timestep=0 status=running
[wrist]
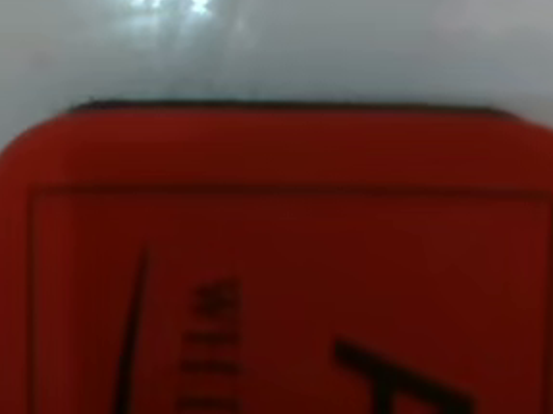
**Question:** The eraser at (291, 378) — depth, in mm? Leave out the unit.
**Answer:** 89

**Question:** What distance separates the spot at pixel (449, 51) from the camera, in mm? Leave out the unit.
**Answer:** 100

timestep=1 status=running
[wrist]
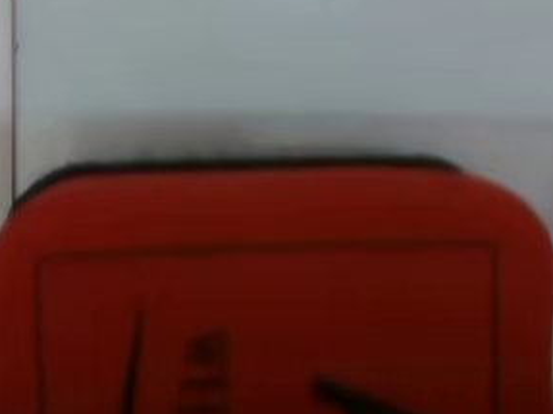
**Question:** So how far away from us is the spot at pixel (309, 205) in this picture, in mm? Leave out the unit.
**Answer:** 113

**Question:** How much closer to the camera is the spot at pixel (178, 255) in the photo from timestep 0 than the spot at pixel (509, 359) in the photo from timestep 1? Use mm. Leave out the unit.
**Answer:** 29

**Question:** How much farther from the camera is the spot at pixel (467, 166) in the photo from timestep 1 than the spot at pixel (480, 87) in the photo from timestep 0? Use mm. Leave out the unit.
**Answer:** 27

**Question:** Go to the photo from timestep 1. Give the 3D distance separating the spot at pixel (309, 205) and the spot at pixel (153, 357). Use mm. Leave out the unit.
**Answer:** 21

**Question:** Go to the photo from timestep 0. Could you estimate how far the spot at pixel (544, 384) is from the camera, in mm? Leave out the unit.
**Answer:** 90

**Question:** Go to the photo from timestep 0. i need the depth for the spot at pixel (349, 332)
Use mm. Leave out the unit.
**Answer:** 89

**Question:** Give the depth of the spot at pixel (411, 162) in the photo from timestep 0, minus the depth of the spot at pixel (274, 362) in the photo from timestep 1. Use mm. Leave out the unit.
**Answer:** -25

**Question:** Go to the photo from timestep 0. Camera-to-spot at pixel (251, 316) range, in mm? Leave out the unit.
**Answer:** 88

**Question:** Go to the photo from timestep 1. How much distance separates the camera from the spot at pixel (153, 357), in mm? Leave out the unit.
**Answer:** 111

